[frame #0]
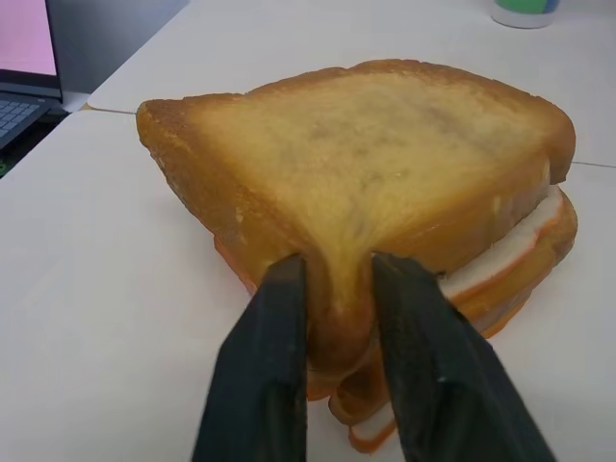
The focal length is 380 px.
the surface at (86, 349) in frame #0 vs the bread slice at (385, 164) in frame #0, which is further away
the surface at (86, 349) in frame #0
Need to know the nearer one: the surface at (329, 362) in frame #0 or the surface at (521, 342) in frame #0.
the surface at (329, 362) in frame #0
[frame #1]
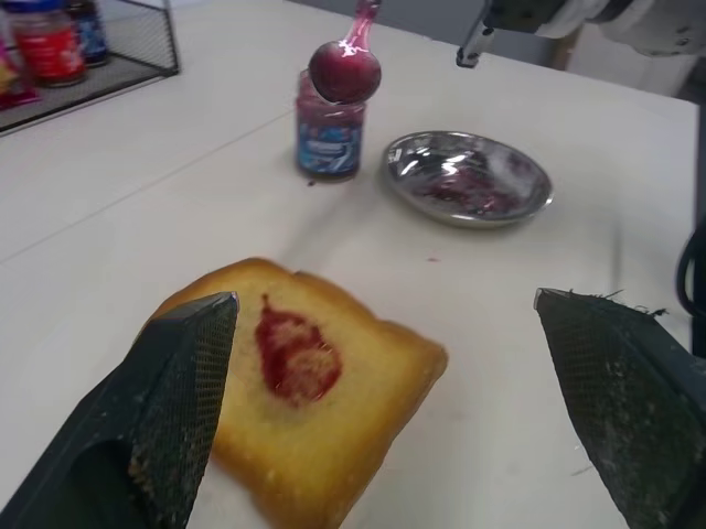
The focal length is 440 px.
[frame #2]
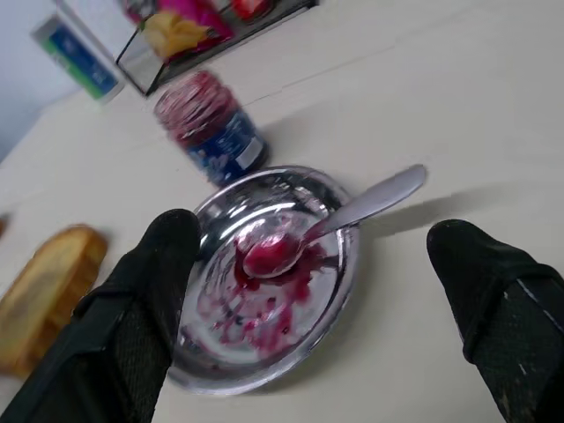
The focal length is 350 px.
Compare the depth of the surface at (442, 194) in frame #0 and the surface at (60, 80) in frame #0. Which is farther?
the surface at (60, 80) in frame #0
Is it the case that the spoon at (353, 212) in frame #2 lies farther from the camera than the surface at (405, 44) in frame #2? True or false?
false
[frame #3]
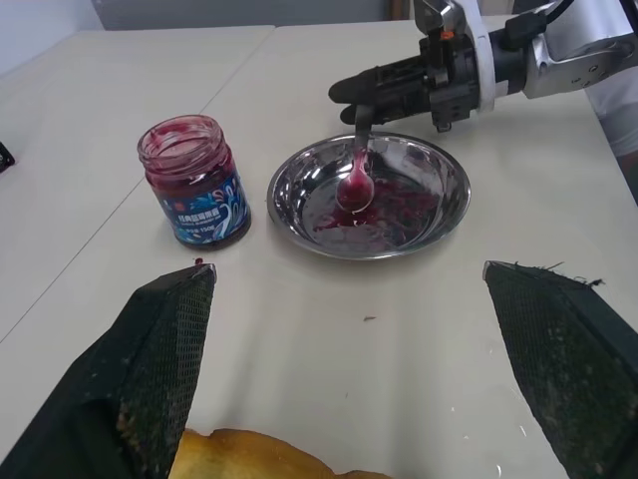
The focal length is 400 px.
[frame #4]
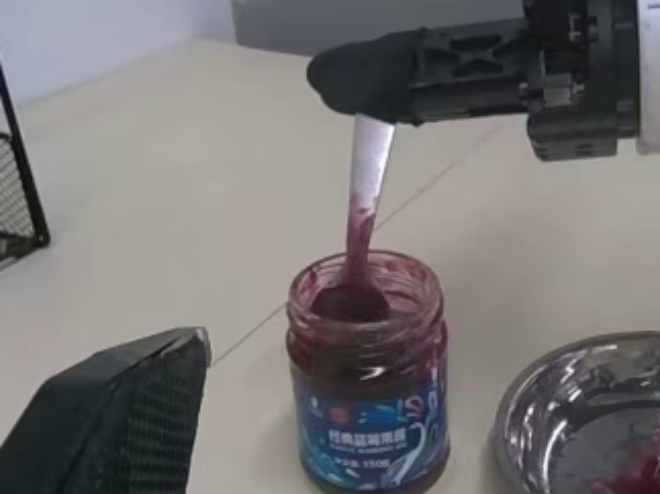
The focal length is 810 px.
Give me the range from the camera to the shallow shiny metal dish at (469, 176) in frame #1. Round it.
39 centimetres
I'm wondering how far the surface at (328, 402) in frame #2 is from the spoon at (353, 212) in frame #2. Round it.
9 centimetres
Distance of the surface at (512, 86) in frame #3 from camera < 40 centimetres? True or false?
true
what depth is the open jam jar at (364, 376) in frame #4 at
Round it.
26 centimetres
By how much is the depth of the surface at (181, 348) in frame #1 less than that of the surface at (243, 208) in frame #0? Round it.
4 centimetres
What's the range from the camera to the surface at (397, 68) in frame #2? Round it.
27 centimetres
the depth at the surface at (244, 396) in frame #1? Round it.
19 centimetres
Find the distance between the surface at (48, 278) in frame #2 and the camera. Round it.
31 centimetres
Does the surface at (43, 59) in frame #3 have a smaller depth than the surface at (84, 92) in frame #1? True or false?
false
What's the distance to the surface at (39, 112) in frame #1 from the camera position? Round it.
42 centimetres
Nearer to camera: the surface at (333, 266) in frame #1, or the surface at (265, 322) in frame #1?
the surface at (265, 322) in frame #1
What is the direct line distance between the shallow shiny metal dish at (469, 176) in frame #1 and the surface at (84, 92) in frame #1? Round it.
41 centimetres
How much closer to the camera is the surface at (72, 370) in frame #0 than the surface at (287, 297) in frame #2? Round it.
5 centimetres
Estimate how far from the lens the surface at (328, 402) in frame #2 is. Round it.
15 centimetres
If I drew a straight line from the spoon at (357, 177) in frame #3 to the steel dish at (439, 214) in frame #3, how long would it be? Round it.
7 centimetres
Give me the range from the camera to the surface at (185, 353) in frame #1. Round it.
7 centimetres
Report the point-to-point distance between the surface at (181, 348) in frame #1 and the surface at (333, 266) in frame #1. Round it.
23 centimetres
